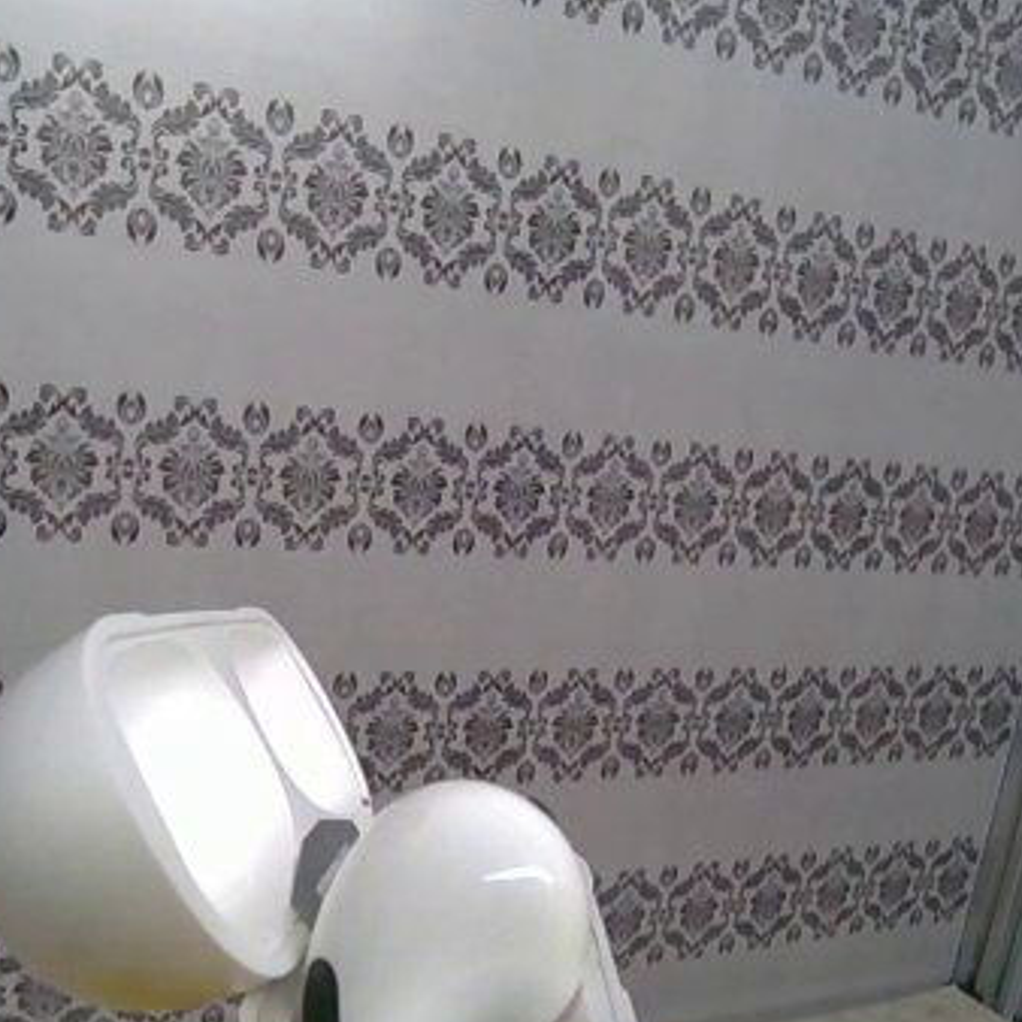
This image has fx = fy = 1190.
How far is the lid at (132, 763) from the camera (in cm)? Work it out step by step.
Actual size ≈ 2.3 cm
Opposite edges: (71, 641), (245, 987)
Size in the image = √((245 - 71)² + (987 - 641)²) = 387 px
Depth = focal length × actual size / size in the image = 1190 × 2.3 / 387 = 7.1 cm
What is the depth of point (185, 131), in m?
0.521
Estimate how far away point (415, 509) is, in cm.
62.0
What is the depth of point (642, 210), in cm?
62.6
